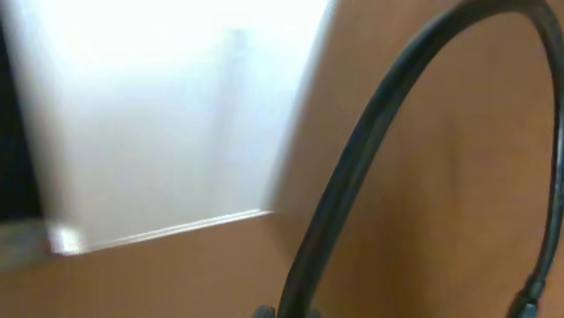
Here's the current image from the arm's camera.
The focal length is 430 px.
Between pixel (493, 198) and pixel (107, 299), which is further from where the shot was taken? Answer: pixel (107, 299)
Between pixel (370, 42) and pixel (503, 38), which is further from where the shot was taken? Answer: pixel (370, 42)
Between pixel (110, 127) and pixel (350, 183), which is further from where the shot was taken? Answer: pixel (110, 127)
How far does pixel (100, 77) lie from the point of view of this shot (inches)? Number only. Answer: 21.7
